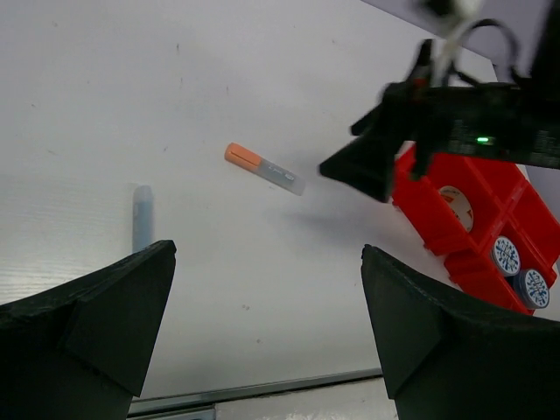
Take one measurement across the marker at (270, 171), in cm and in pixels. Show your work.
Physical span ≈ 12.3 cm
Opposite edges: (226, 149), (304, 188)
Span in the image = √((304 - 226)² + (188 - 149)²) = 87 px
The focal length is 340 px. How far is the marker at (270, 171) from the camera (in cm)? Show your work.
Depth = focal length × physical span / span in the image = 340 × 12.3 / 87 = 48.1 cm
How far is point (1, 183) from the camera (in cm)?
32.8
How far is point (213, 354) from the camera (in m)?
0.367
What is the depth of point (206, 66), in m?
0.481
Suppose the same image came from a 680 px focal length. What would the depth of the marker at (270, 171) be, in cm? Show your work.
Depth = focal length × physical span / span in the image = 680 × 12.3 / 87 = 96.1 cm
